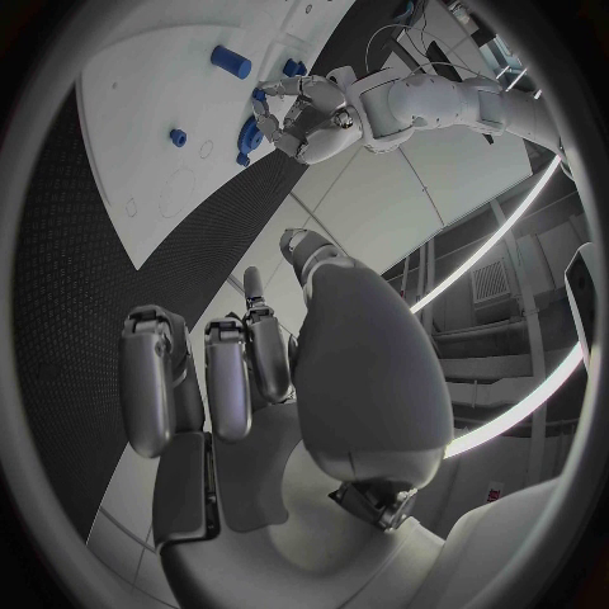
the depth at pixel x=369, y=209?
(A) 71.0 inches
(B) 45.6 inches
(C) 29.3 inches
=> (B)
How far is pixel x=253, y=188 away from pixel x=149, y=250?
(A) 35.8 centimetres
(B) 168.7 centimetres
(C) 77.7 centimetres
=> (A)
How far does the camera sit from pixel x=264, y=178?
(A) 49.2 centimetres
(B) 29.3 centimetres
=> (A)
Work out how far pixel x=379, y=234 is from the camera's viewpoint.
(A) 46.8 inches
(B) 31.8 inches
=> (A)
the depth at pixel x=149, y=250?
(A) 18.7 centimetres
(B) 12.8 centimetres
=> (A)
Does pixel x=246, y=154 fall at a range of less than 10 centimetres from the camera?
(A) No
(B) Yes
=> (A)
